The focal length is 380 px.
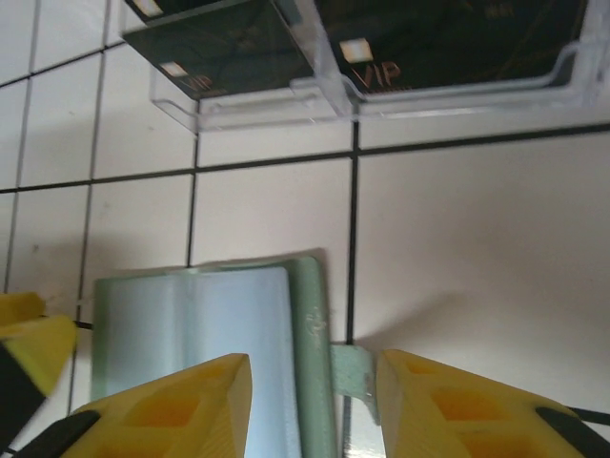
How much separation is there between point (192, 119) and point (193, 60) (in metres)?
0.05

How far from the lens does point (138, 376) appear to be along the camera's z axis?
0.736 feet

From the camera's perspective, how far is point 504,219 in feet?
0.47

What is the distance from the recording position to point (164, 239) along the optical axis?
0.23 meters

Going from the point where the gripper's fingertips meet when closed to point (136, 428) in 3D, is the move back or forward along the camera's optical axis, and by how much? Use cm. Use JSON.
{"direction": "back", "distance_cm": 3.3}

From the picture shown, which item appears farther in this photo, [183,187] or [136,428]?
[183,187]

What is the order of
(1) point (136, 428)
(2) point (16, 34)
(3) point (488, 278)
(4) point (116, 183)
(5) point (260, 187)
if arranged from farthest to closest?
(2) point (16, 34) → (4) point (116, 183) → (5) point (260, 187) → (3) point (488, 278) → (1) point (136, 428)

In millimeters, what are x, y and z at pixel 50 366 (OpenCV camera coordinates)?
(-122, 64, 179)

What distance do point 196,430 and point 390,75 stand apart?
5.75 inches

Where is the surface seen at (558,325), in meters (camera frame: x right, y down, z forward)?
(0.090, 0.033, 0.133)

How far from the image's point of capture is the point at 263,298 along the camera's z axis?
0.19 m

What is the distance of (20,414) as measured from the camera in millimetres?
167

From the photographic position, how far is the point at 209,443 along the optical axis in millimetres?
60

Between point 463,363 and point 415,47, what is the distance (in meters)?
0.12

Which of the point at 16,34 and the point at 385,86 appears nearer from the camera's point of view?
the point at 385,86

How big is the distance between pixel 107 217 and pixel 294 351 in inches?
6.52

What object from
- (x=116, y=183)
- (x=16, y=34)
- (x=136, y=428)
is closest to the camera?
(x=136, y=428)

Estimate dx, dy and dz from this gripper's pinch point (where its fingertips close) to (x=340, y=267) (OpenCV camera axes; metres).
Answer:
(0.015, -0.018, 0.081)

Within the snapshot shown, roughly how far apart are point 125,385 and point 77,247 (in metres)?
0.10

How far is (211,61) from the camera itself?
0.604ft

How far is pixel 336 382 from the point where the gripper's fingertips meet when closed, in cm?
8.4

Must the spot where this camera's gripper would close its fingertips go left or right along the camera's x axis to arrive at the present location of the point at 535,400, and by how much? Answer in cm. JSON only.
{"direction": "right", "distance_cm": 3.8}

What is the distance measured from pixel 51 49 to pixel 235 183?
0.780 feet

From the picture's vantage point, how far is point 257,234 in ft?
0.65

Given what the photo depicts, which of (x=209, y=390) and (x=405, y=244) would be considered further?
(x=405, y=244)

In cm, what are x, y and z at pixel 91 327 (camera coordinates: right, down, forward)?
(-14.4, 6.4, 25.2)

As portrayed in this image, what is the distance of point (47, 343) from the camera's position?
181 millimetres
